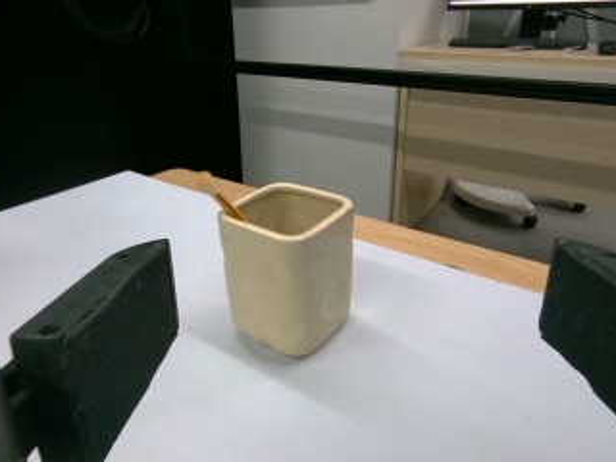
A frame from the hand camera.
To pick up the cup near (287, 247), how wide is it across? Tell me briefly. Something like 9.4 cm.
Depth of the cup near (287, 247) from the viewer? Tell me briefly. That's 26.5 cm.
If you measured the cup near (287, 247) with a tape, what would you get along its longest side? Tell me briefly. Probably 13.3 cm.
